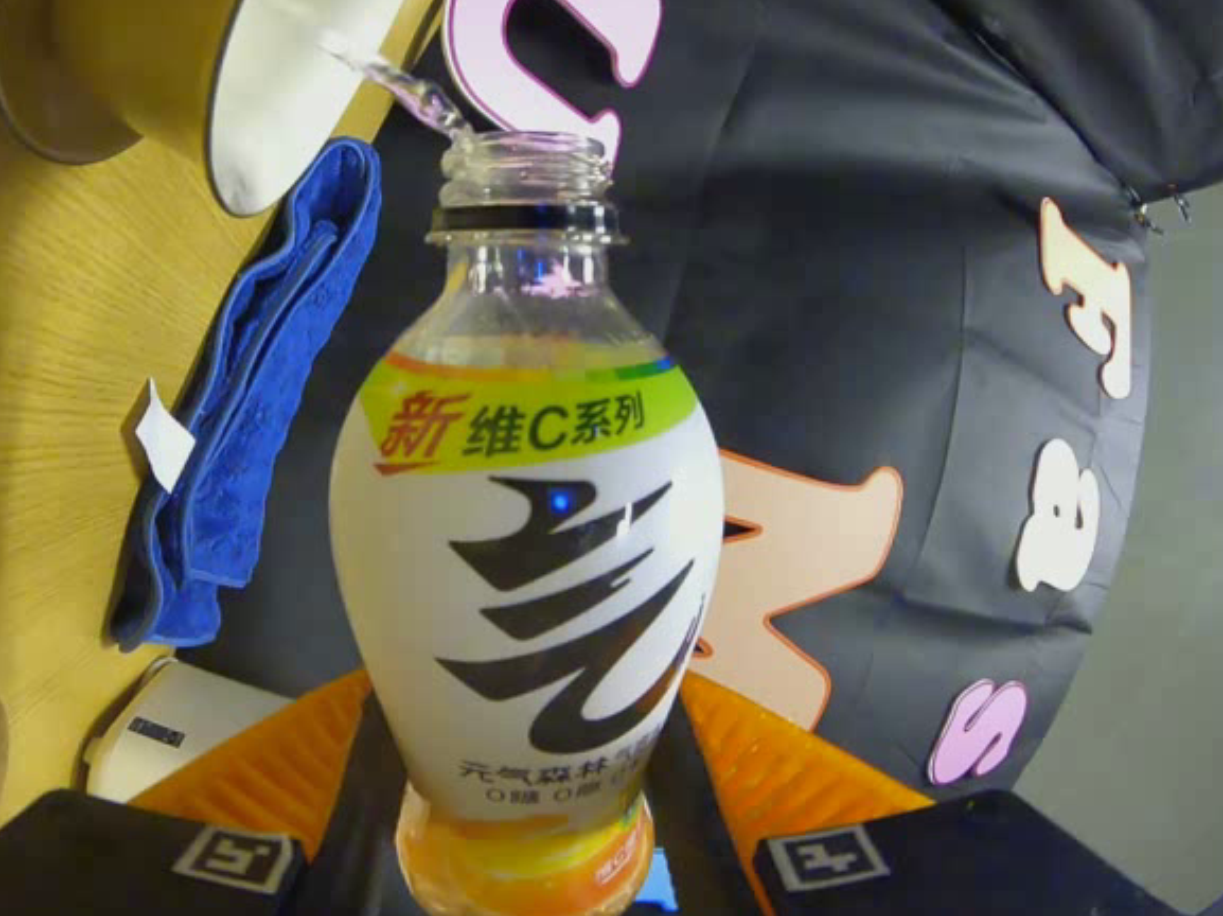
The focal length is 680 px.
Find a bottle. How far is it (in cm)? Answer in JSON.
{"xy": [528, 467], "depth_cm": 8.2}
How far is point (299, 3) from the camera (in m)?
0.15
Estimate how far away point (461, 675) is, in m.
0.09
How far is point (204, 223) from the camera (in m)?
0.32
